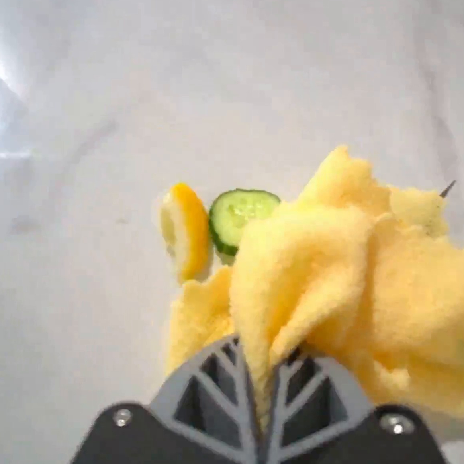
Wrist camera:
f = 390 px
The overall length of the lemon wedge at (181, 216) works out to 3.0 centimeters.
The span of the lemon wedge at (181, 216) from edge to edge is 1.6 centimeters.
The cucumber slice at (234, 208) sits 13.9 centimeters from the camera.
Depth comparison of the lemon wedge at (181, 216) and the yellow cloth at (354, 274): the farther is the lemon wedge.
